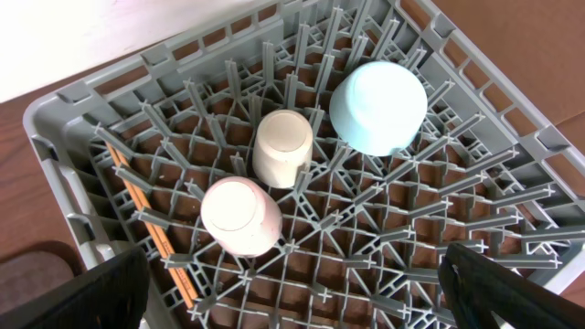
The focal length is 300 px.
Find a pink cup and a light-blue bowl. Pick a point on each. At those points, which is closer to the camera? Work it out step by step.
Pink cup: at (240, 211), depth ~ 25.2 cm
Light-blue bowl: at (378, 99), depth ~ 33.7 cm
Depths: 25.2 < 33.7
Closer: pink cup
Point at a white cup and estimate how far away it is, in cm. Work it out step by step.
Pixel: (283, 144)
Edges: (254, 144), (311, 153)
Apparent span = sqrt((311 - 254)**2 + (153 - 144)**2) = 58 px
Real span ~ 5.9 cm
Distance = focal length * real span / apparent span = 300 * 5.9 / 58 = 30.5 cm
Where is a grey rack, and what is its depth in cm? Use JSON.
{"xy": [175, 104], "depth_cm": 41.3}
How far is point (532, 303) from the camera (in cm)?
6.0
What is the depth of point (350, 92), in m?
0.339
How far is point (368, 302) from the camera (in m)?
0.354
